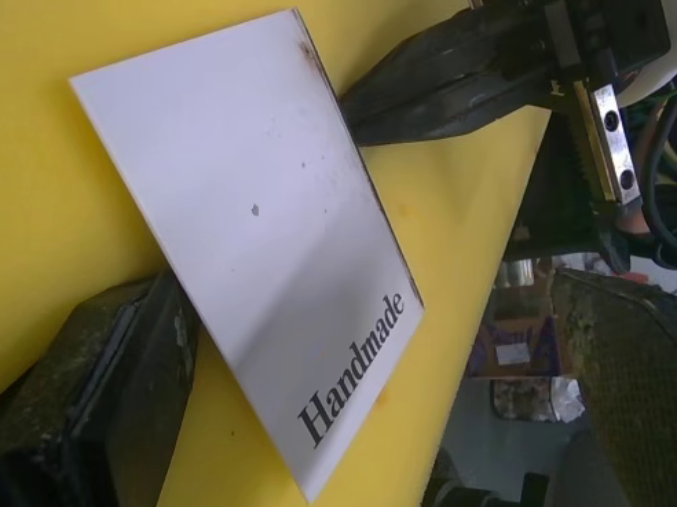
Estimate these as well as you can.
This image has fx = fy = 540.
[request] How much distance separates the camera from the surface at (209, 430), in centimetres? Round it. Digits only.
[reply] 10
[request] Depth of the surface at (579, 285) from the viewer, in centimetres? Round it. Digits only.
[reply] 9
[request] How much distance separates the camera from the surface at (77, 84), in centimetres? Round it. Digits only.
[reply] 8
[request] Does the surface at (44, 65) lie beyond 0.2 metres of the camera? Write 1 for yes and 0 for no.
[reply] 0
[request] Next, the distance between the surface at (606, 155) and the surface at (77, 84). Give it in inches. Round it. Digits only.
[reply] 6
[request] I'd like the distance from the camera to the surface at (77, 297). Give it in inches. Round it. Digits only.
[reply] 3
